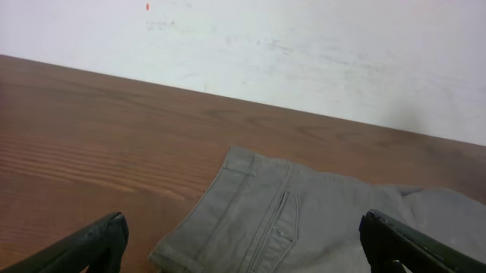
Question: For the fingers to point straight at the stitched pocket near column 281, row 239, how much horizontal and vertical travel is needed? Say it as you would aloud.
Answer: right by four centimetres / down by seventeen centimetres

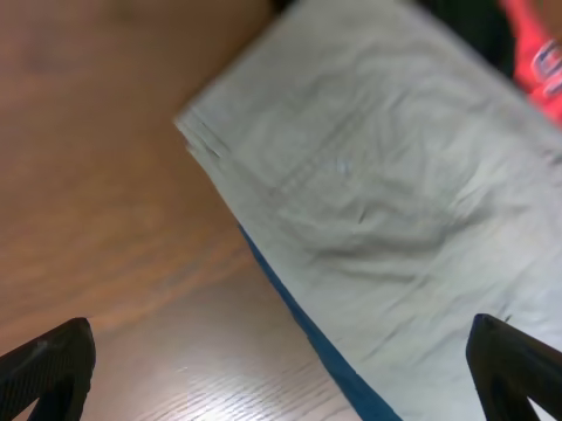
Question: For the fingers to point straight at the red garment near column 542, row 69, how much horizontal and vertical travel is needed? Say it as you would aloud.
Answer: right by twenty-seven centimetres / up by four centimetres

